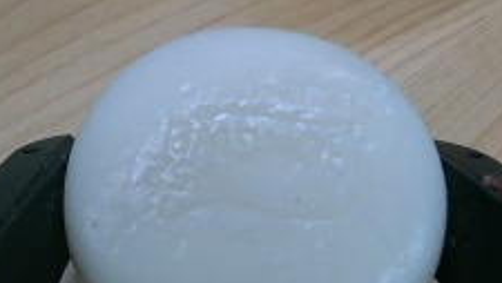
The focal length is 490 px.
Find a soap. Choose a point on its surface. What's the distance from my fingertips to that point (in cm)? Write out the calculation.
Where the fingertips would meet: pixel (240, 172), depth ≈ 11.4 cm
Soap: pixel (255, 183), depth ≈ 7.5 cm
Forward = object depth − fingertip depth = 7.5 − 11.4 = -3.9 cm
Right of the fingertips ≈ -0.1 cm
Down from the fingertips ≈ -0.1 cm
Distance = √(forward² + right² + down²) = √((-3.9)² + (-0.1)² + (-0.1)²) = 3.9 cm
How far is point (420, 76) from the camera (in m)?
0.13
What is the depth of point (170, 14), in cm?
13.9
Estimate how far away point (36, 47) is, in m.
0.14
